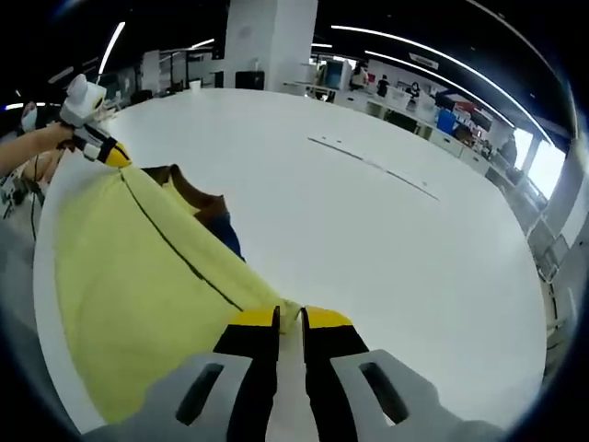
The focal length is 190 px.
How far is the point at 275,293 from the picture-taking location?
0.13 metres

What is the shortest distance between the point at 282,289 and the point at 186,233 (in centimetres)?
9.6

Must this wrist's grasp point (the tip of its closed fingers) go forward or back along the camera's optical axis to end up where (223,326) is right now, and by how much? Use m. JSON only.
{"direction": "back", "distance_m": 0.020}

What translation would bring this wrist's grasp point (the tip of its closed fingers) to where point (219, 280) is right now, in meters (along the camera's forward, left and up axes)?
(0.002, 0.063, 0.013)

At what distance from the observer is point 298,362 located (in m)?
0.10

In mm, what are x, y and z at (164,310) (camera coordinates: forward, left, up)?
(111, 94, -66)

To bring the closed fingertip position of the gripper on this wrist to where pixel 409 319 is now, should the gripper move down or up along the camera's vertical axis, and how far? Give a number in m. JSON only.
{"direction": "down", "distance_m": 0.028}

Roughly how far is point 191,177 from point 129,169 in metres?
0.12

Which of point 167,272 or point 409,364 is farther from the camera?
point 167,272

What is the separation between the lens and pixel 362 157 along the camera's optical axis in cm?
35.0

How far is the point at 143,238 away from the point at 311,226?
0.18 meters

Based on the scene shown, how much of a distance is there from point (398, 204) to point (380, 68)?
672.9 cm

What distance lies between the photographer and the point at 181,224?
0.16 meters

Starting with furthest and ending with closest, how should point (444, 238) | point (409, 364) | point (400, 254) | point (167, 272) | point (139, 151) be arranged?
point (139, 151) > point (444, 238) > point (400, 254) > point (167, 272) > point (409, 364)

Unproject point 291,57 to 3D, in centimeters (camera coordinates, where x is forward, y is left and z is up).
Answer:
(215.0, -0.9, 246.2)

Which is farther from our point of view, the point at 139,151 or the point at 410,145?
the point at 410,145

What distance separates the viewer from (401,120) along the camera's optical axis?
7.602ft

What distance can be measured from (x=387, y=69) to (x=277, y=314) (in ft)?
22.58

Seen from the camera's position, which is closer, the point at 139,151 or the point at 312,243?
the point at 312,243

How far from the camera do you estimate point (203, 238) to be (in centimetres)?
15.1

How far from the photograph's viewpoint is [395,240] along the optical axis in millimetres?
195

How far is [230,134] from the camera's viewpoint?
0.37m

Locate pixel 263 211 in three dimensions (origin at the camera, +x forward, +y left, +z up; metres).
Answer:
(0.208, 0.029, 0.011)

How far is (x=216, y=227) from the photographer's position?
16.4 centimetres

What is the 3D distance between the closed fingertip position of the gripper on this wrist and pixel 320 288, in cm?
2.4

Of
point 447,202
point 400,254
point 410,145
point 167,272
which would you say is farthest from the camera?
point 410,145

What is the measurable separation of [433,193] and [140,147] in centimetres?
62.4
